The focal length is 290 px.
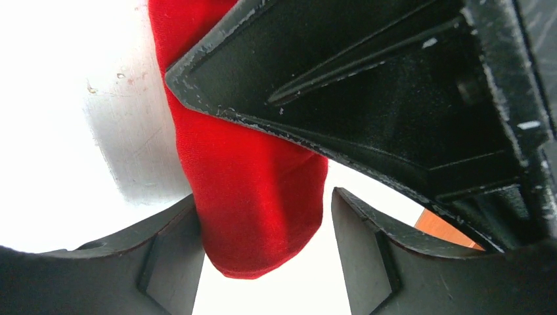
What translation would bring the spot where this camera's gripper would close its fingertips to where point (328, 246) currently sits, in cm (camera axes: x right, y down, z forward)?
(4.6, 5.5, 8.5)

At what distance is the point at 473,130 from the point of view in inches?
2.41

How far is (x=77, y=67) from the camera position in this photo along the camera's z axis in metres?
0.097

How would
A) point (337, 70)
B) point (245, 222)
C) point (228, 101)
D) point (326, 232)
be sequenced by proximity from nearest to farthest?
point (337, 70)
point (228, 101)
point (245, 222)
point (326, 232)

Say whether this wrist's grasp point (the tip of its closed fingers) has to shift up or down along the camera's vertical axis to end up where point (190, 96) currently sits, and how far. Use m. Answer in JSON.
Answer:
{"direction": "up", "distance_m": 0.037}

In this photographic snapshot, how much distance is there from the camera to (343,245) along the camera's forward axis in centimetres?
12.2

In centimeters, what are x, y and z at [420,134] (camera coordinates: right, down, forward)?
(3.4, -0.5, 6.6)

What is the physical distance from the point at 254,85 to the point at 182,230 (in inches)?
2.28

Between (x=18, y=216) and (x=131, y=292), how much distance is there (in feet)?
0.285

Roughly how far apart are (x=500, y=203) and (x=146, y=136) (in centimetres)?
12.1

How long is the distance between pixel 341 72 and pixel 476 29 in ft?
0.088

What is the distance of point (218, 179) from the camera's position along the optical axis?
0.102 meters

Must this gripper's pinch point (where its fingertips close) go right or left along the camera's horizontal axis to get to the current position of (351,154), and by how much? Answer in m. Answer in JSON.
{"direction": "right", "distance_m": 0.023}

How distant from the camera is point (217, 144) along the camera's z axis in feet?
0.317

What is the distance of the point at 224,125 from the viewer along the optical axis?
9.4 cm

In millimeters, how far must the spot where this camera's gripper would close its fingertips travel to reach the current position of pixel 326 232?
93

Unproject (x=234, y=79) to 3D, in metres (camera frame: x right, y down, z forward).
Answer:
(-0.012, -0.022, 0.079)

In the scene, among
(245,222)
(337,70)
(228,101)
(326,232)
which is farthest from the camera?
(326,232)

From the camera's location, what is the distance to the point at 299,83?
71mm

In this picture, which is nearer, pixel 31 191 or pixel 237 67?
pixel 237 67

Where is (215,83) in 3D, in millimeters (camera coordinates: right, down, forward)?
(-18, -21, 83)

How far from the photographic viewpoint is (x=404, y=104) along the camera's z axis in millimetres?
63

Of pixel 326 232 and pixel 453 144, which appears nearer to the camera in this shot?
pixel 453 144

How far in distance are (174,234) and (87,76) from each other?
6.4cm

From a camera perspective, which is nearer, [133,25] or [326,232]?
[133,25]

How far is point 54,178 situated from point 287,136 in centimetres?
9.8

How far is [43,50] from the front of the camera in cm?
9.0
